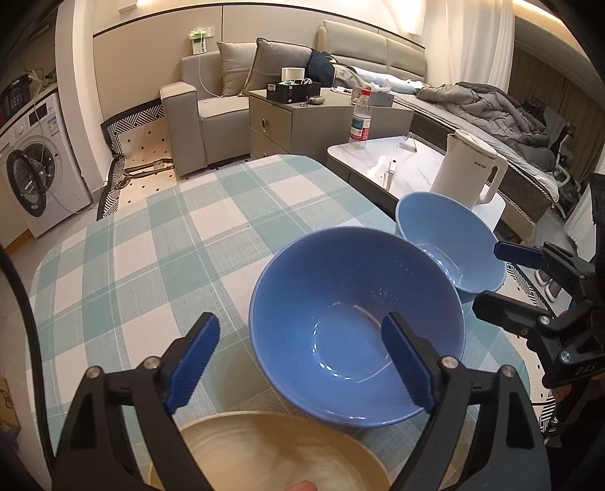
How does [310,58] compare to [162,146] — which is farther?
[162,146]

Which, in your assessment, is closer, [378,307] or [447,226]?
[378,307]

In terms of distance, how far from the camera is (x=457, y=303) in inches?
6.24

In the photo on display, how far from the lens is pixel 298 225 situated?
34.9cm

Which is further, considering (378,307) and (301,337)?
(378,307)

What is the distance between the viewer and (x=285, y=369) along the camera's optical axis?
0.156 meters

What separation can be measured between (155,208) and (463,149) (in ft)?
2.275

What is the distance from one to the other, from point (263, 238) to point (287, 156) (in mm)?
262

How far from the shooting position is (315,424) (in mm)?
134

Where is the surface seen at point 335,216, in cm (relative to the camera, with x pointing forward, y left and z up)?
(36.9, -5.6, 5.5)

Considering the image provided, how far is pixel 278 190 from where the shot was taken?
40.6cm

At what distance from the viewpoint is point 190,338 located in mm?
84

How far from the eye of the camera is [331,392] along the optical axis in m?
0.161

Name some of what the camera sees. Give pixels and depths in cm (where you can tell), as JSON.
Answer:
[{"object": "grey sofa", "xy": [204, 113], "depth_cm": 106.1}, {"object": "beige panelled wall", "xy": [144, 57]}]

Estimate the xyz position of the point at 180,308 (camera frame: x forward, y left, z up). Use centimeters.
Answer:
(24.5, 14.4, -6.8)

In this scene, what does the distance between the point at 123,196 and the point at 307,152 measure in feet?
3.801

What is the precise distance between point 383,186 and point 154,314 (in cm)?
61.6

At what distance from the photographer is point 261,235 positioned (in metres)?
0.332
